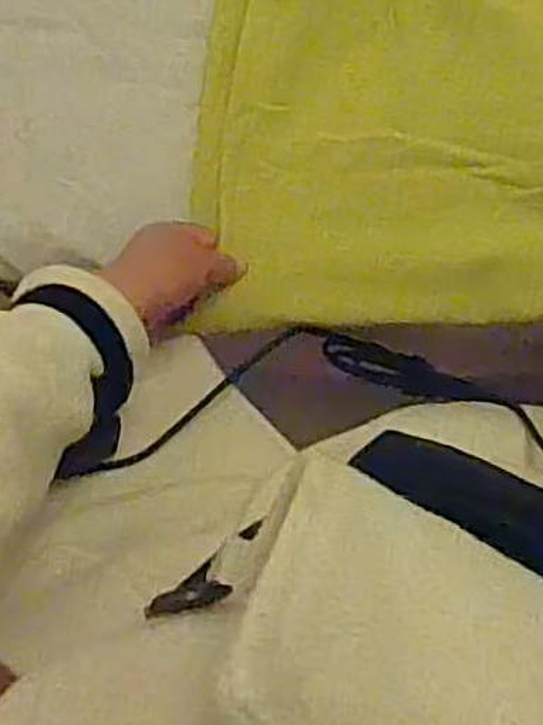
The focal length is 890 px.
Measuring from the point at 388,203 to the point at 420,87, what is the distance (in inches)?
3.39

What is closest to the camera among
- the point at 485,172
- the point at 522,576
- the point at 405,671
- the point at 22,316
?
the point at 405,671

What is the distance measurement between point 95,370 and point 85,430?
31mm

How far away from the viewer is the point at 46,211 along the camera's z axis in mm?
655

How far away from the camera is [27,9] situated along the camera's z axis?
0.66 m

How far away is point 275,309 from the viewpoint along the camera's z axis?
2.078 ft

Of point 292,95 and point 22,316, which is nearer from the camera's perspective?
point 22,316

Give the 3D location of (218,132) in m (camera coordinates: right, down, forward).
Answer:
(-0.038, -0.165, 0.631)

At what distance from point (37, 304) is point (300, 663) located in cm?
31.6

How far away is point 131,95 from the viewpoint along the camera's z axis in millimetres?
660

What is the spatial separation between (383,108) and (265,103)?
0.08m

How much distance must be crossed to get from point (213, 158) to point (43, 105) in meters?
0.14

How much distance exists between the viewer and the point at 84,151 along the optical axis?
0.66 m

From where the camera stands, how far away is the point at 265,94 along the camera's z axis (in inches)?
24.57

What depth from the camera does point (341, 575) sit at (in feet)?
0.71

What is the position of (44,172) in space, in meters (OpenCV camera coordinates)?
(-0.168, -0.141, 0.656)

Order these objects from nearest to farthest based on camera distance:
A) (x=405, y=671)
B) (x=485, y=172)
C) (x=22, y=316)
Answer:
1. (x=405, y=671)
2. (x=22, y=316)
3. (x=485, y=172)

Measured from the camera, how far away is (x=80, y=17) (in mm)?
661

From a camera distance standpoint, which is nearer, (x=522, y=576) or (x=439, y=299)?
(x=522, y=576)

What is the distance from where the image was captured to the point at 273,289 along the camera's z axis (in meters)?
0.63

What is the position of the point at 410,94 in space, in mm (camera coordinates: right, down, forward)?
(98, -191, 619)

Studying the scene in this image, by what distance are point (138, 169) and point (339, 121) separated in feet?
0.51
